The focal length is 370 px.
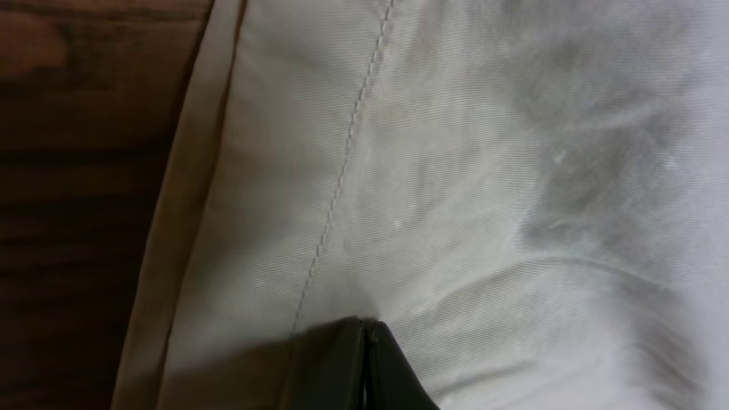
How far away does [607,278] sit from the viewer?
0.389 feet

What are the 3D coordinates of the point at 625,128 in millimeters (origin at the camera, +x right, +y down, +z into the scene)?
(78, -23, 110)

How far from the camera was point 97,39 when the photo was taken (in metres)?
0.072

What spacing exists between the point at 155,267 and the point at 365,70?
0.065 meters

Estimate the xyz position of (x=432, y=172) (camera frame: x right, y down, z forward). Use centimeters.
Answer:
(1.7, -0.9, 9.4)

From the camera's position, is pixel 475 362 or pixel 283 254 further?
pixel 475 362

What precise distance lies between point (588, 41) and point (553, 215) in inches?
1.95

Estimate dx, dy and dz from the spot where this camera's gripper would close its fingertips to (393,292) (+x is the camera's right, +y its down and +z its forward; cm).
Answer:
(0.8, -1.1, 0.1)

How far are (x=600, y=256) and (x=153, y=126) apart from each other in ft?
0.424

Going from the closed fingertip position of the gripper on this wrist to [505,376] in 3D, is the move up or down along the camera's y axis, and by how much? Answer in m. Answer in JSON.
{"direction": "down", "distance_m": 0.019}

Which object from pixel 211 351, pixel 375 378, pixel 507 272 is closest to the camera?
pixel 375 378

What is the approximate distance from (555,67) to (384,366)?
89mm

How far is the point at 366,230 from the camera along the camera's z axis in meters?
0.091

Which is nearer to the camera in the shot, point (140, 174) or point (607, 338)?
point (140, 174)

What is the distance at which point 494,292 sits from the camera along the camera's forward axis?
10.7cm

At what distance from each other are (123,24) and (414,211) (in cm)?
7.4

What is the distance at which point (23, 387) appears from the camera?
3.03 inches

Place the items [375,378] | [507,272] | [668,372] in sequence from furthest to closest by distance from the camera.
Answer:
1. [668,372]
2. [507,272]
3. [375,378]

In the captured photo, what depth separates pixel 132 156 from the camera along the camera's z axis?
0.252 feet

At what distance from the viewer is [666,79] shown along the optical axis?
11.1 cm

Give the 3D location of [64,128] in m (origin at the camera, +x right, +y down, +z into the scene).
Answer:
(-0.060, -0.015, 0.072)

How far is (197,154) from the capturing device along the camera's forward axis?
80 millimetres

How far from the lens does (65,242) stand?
75 millimetres

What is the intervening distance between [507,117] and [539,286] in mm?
52

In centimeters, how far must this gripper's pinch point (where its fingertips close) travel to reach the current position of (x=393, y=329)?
0.9

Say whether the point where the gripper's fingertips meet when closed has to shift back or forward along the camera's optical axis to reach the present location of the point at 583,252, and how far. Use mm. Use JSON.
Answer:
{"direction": "forward", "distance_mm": 19}

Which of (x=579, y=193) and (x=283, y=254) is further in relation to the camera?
(x=579, y=193)
